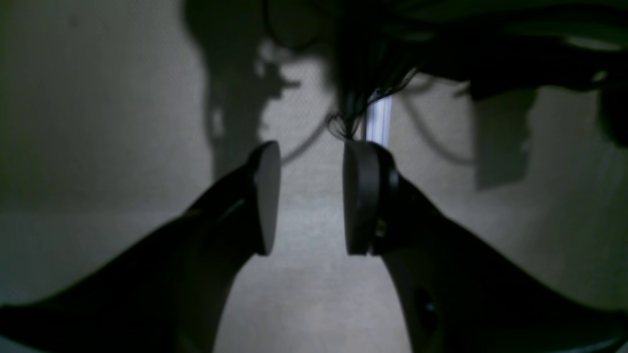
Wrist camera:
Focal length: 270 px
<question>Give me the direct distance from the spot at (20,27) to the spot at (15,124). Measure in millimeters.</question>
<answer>70mm</answer>
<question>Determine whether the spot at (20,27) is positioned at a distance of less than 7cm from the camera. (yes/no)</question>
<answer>no</answer>
